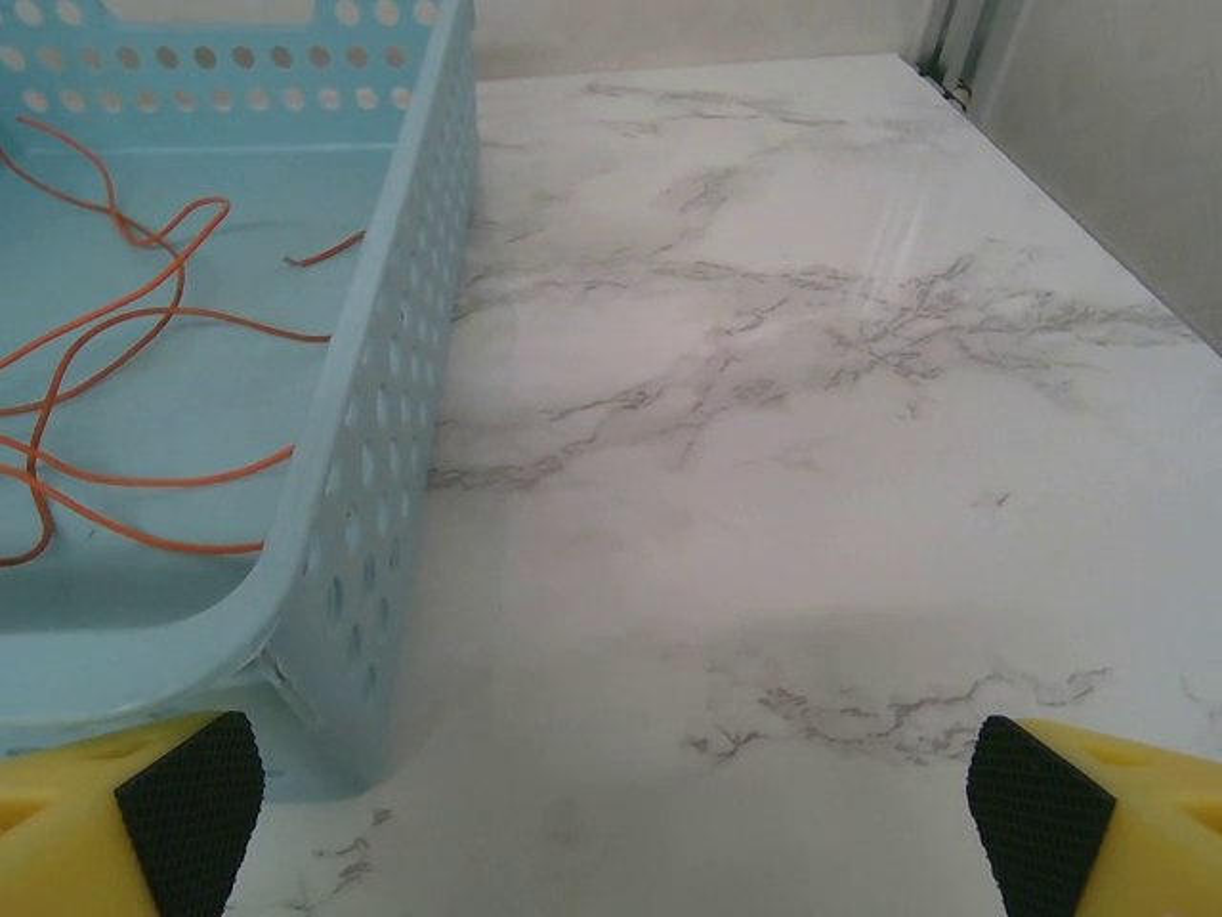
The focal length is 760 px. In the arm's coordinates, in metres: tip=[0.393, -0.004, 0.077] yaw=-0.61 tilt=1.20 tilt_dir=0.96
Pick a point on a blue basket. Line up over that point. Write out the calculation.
Blue basket: at (281, 119)
Going straight down, the gripper lands at: (615, 889)
Offset right in the image ≈ -0.137 m
Offset up in the image ≈ 0.273 m
Image right, in the arm's axes = (cos(yaw), sin(yaw)) = (cos(-0.61), sin(-0.61)) = (0.820, -0.573)
Image up, in the arm's axes = (-sin(yaw), cos(yaw)) = (0.573, 0.820)
Move = offset right · image right + offset up · image up = -0.137 · (0.820, -0.573) + 0.273 · (0.573, 0.820) = (0.044, 0.302) m
Goal = tip + move = (0.393, -0.004) + (0.044, 0.302) = (0.437, 0.298) m
Distance to move = √(0.044² + 0.302²) = 0.305 m
Lined up already (within 0.02 m)? 0.305 ≥ 0.02, so no
